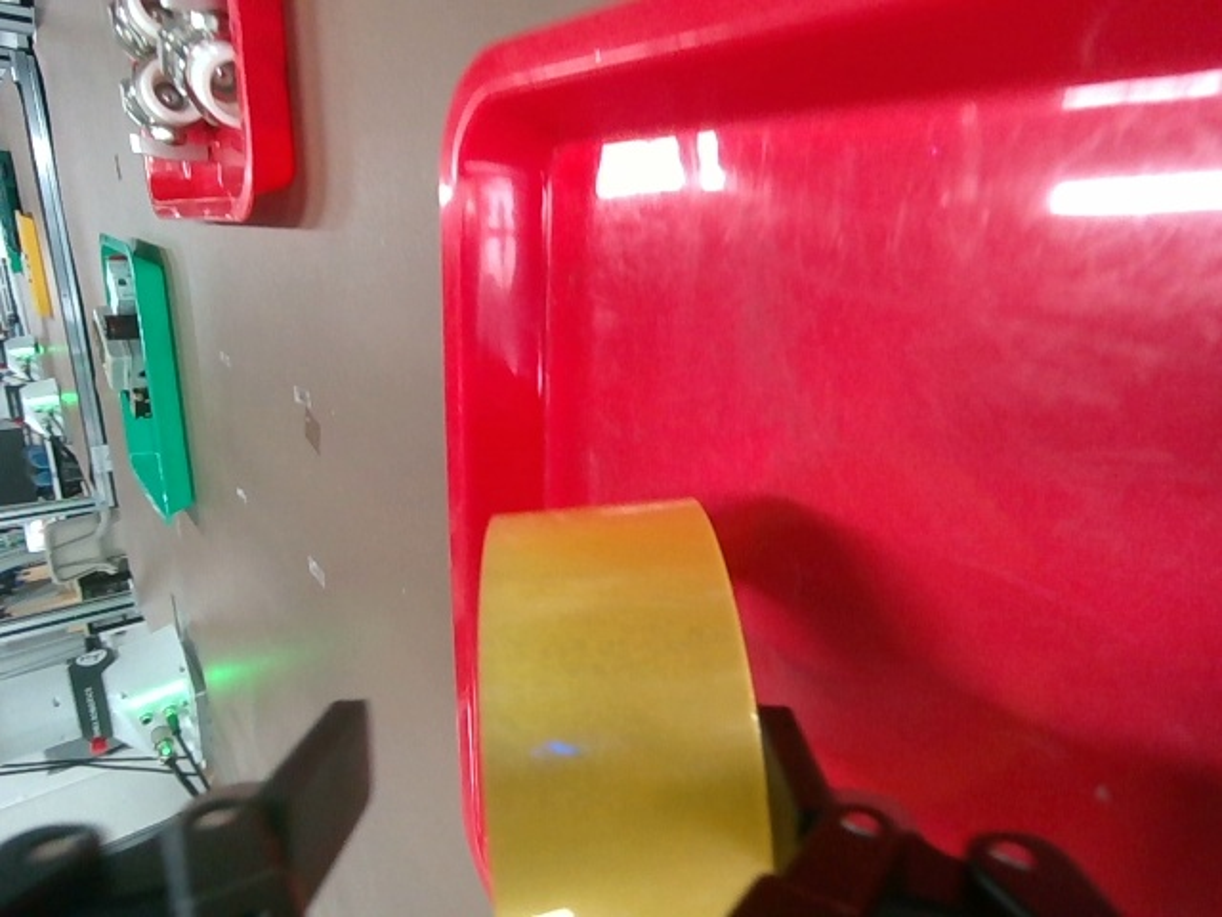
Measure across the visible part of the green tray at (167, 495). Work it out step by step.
Physical size: about 32.6 cm
Opposite edges: (130, 243), (167, 520)
Apparent size = sqrt((167 - 130)^2 + (520 - 243)^2) = 279 px
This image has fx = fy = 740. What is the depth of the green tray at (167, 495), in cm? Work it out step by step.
Depth = focal length * physical size / apparent size = 740 * 32.6 / 279 = 86.5 cm
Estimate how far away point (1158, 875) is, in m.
0.139
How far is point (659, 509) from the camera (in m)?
0.169
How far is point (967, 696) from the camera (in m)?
0.163
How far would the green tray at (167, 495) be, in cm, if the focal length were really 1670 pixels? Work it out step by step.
Depth = focal length * physical size / apparent size = 1670 * 32.6 / 279 = 195.1 cm
